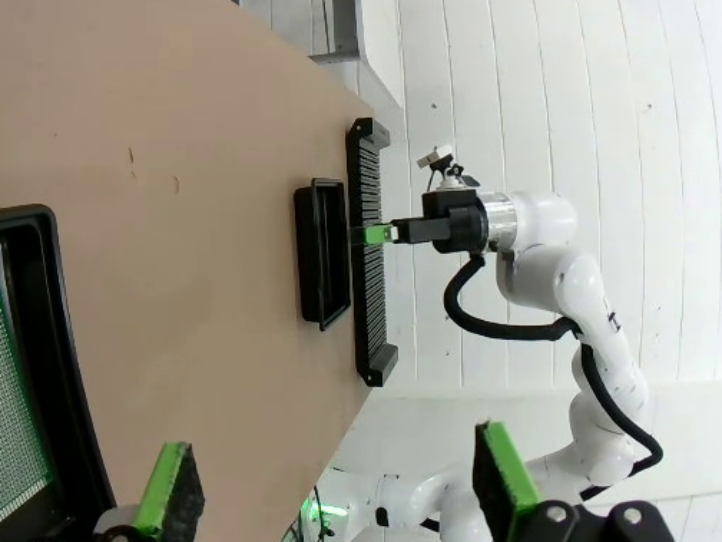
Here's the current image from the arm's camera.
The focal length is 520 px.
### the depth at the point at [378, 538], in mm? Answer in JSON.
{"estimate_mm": 2287}

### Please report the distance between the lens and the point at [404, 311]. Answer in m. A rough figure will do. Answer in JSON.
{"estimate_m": 2.14}

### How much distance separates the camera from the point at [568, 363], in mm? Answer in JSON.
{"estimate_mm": 2031}

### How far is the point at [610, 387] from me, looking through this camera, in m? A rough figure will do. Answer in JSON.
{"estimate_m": 0.66}

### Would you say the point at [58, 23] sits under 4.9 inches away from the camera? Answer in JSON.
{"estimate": false}

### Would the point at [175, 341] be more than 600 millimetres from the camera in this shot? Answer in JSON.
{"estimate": false}

